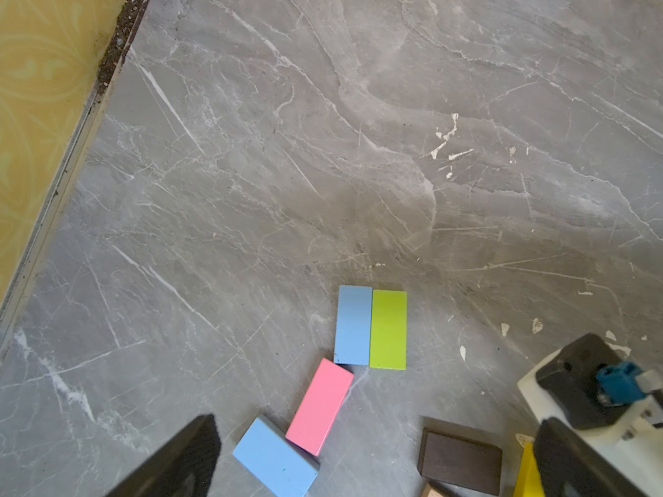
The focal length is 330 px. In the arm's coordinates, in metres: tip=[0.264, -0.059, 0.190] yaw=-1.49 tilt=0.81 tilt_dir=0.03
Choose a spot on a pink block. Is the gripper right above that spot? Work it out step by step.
Pink block: pixel (324, 398)
Where the gripper would land: (359, 395)
Gap right in the picture ≈ -0.028 m
Gap up in the picture ≈ -0.001 m
Picture right, in the arm's axes = (cos(yaw), sin(yaw)) = (cos(-1.49), sin(-1.49)) = (0.081, -0.997)
Picture up, in the arm's axes = (-sin(yaw), cos(yaw)) = (0.997, 0.081)
Move = gap right · picture right + gap up · picture up = -0.028 · (0.081, -0.997) + (-0.001) · (0.997, 0.081) = (-0.003, 0.028) m
Goal = tip + move = (0.264, -0.059) + (-0.003, 0.028) = (0.261, -0.031) m
Length of the move = √((-0.003)² + 0.028²) = 0.028 m
Lined up (within 0.02 m)? 0.028 ≥ 0.02, so no
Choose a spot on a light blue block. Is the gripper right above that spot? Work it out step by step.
Light blue block: pixel (275, 461)
Where the gripper would land: (359, 395)
Gap right in the picture ≈ -0.063 m
Gap up in the picture ≈ -0.041 m
Picture right, in the arm's axes = (cos(yaw), sin(yaw)) = (cos(-1.49), sin(-1.49)) = (0.081, -0.997)
Picture up, in the arm's axes = (-sin(yaw), cos(yaw)) = (0.997, 0.081)
Move = gap right · picture right + gap up · picture up = -0.063 · (0.081, -0.997) + (-0.041) · (0.997, 0.081) = (-0.046, 0.059) m
Goal = tip + move = (0.264, -0.059) + (-0.046, 0.059) = (0.218, 0.000) m
Length of the move = √((-0.046)² + 0.059²) = 0.075 m
Lined up (within 0.02 m)? 0.075 ≥ 0.02, so no
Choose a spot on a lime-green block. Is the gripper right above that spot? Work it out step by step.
Lime-green block: pixel (389, 302)
Where the gripper would land: (359, 395)
Gap right in the picture ≈ 0.024 m
Gap up in the picture ≈ 0.069 m
Picture right, in the arm's axes = (cos(yaw), sin(yaw)) = (cos(-1.49), sin(-1.49)) = (0.081, -0.997)
Picture up, in the arm's axes = (-sin(yaw), cos(yaw)) = (0.997, 0.081)
Move = gap right · picture right + gap up · picture up = 0.024 · (0.081, -0.997) + 0.069 · (0.997, 0.081) = (0.071, -0.018) m
Goal = tip + move = (0.264, -0.059) + (0.071, -0.018) = (0.335, -0.077) m
Length of the move = √(0.071² + (-0.018)²) = 0.073 m
Lined up (within 0.02 m)? 0.073 ≥ 0.02, so no
